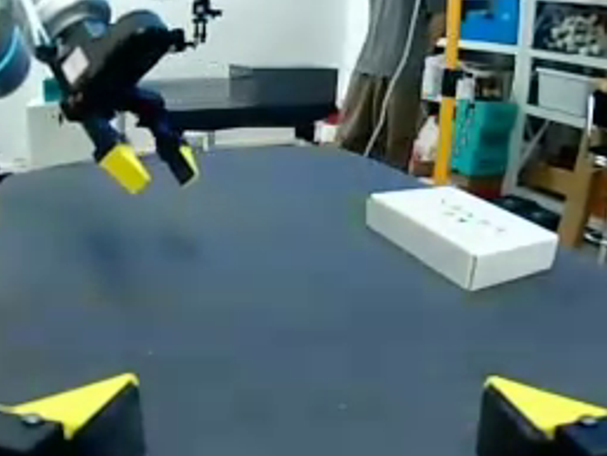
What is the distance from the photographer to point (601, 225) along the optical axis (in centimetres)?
230.9

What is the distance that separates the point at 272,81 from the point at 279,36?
2095 mm

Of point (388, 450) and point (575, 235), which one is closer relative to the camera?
point (388, 450)

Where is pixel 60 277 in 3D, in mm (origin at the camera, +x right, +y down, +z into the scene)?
(-257, 56, 479)

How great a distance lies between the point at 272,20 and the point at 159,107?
3310 millimetres

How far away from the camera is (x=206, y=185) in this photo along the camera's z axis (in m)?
0.81

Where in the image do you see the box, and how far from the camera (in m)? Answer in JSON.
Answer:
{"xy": [461, 237], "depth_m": 0.521}

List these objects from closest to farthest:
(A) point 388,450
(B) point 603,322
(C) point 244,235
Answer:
(A) point 388,450, (B) point 603,322, (C) point 244,235

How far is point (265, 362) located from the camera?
38.0 centimetres

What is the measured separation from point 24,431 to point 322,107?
68.91 inches

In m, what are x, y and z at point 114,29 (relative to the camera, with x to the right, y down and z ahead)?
(-0.174, -0.179, 0.404)

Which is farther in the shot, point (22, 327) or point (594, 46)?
point (594, 46)

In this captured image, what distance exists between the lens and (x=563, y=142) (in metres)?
2.87

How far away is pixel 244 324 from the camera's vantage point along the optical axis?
43.0 centimetres

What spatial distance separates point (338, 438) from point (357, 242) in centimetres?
33.7

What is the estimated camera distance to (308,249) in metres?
0.59

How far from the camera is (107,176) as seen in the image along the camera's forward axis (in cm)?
83.2

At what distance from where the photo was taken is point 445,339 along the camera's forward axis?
41.9 centimetres
